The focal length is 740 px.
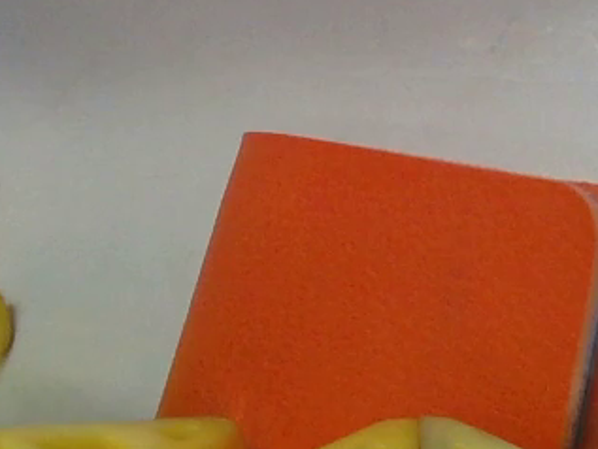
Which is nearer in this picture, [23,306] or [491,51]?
[491,51]

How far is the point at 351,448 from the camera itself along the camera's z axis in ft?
0.278

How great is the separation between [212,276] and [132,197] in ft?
0.136

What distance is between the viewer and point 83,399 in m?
0.148

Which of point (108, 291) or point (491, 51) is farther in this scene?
point (108, 291)

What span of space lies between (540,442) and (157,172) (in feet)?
0.308

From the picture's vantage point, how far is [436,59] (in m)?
0.115

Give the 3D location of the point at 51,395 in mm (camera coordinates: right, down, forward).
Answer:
(-48, 33, 155)

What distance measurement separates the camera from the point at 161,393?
136 millimetres

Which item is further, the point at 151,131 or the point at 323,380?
the point at 151,131

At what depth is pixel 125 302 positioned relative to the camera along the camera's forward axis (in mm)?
147

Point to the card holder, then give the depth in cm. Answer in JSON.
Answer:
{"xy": [380, 297], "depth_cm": 9.7}

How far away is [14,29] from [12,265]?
64 mm

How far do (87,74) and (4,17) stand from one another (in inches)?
1.80

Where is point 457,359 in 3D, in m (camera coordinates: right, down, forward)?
(0.019, 0.016, 0.089)

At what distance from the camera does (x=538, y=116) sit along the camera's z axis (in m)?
0.102

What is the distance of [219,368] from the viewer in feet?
0.378

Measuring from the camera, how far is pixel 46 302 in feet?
0.533
